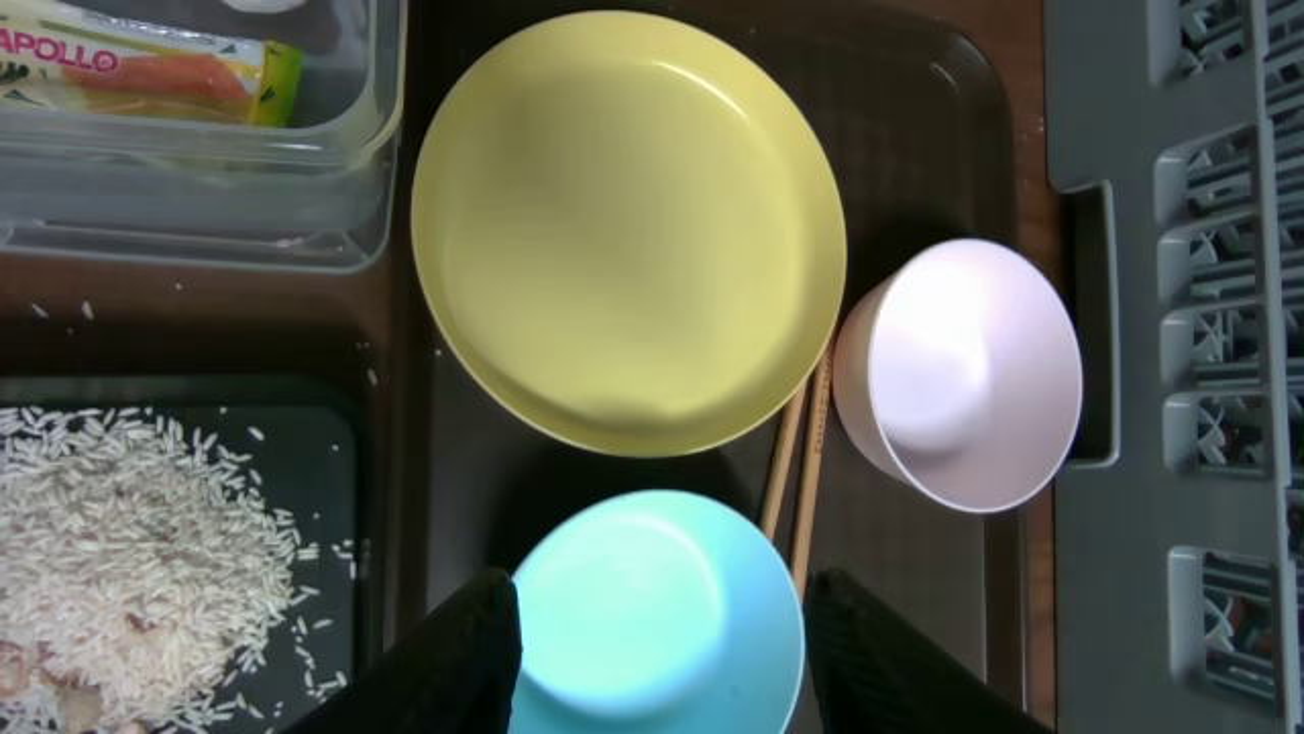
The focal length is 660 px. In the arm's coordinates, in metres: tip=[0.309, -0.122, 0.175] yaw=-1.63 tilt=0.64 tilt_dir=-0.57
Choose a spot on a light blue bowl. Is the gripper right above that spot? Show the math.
Light blue bowl: pixel (663, 635)
Going straight down, the gripper lands at: (500, 492)
Offset right in the picture ≈ 0.070 m
Offset up in the picture ≈ -0.062 m
Picture right, in the arm's axes = (cos(yaw), sin(yaw)) = (cos(-1.63), sin(-1.63)) = (-0.059, -0.998)
Picture up, in the arm's axes = (-sin(yaw), cos(yaw)) = (0.998, -0.059)
Move = offset right × picture right + offset up × picture up = 0.070 × (-0.059, -0.998) + (-0.062) × (0.998, -0.059) = (-0.066, -0.066) m
Goal = tip + move = (0.309, -0.122) + (-0.066, -0.066) = (0.243, -0.188) m
Distance to move = √((-0.066)² + (-0.066)²) = 0.093 m
Lined up (within 0.02 m)? 0.093 ≥ 0.02, so no
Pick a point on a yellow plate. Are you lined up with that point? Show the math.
Yellow plate: pixel (632, 235)
Going straight down, the gripper lands at: (500, 492)
Offset right in the picture ≈ 0.053 m
Offset up in the picture ≈ 0.108 m
Picture right, in the arm's axes = (cos(yaw), sin(yaw)) = (cos(-1.63), sin(-1.63)) = (-0.059, -0.998)
Picture up, in the arm's axes = (-sin(yaw), cos(yaw)) = (0.998, -0.059)
Move = offset right × picture right + offset up × picture up = 0.053 × (-0.059, -0.998) + 0.108 × (0.998, -0.059) = (0.105, -0.059) m
Goal = tip + move = (0.309, -0.122) + (0.105, -0.059) = (0.414, -0.181) m
Distance to move = √(0.105² + (-0.059)²) = 0.120 m
Lined up (within 0.02 m)? 0.120 ≥ 0.02, so no
